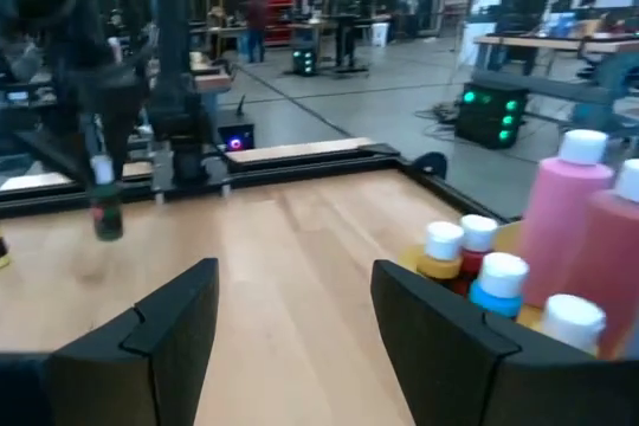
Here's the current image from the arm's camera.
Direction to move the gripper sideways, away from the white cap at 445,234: left.
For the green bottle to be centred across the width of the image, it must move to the right.
